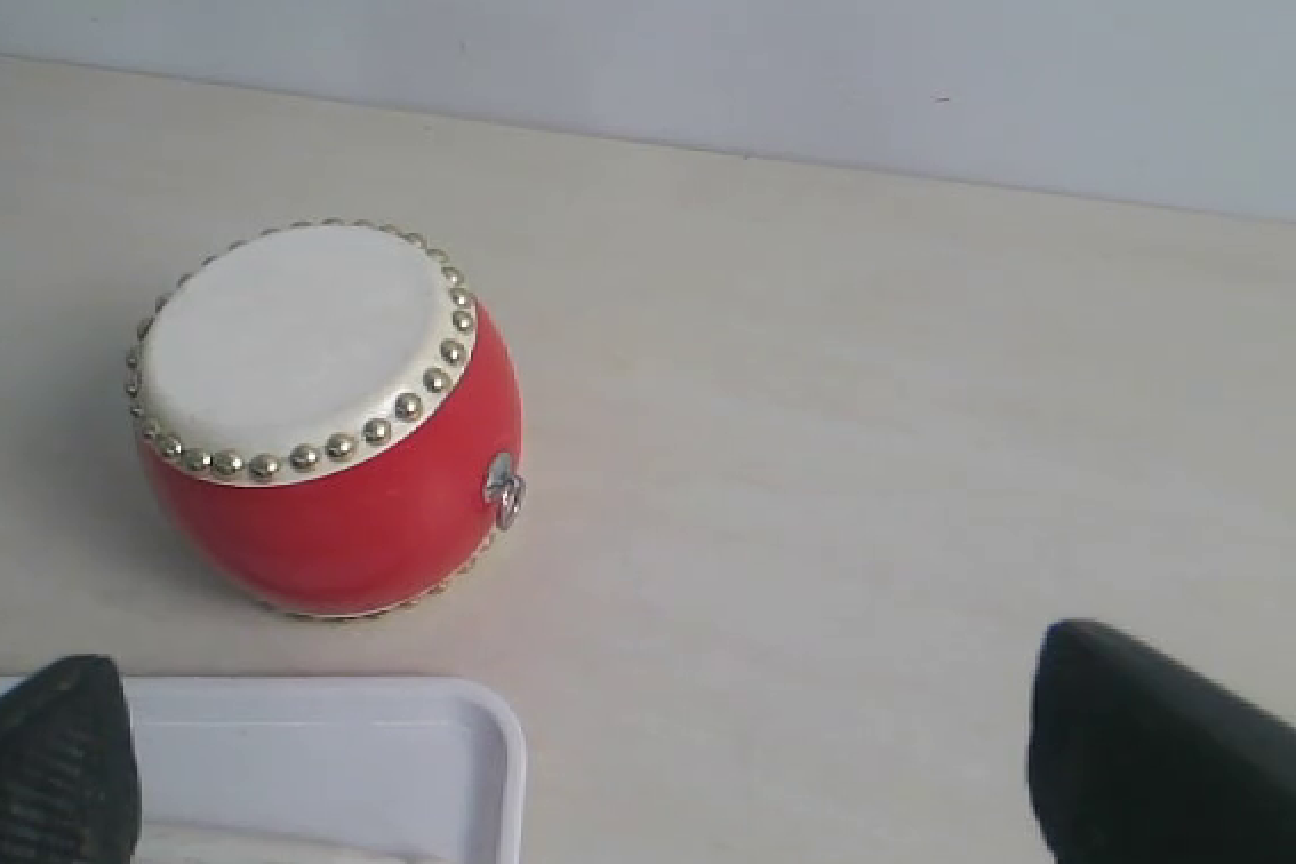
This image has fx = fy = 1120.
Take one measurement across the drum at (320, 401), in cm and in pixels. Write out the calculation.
Real size: about 14.8 cm
Opposite edges: (222, 254), (443, 585)
Size in pixels = sqrt((443 - 222)^2 + (585 - 254)^2) = 398 px
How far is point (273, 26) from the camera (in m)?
0.66
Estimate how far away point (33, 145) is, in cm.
68.3
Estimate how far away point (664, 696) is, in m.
0.40
